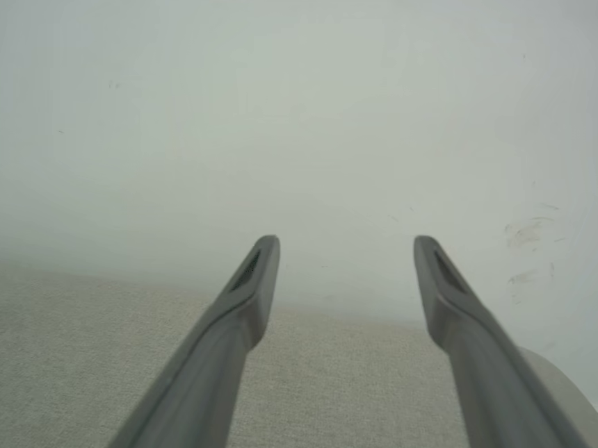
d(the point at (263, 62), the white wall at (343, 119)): 147mm.
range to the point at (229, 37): 528mm.
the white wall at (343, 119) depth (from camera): 540mm.
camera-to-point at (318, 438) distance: 287mm.
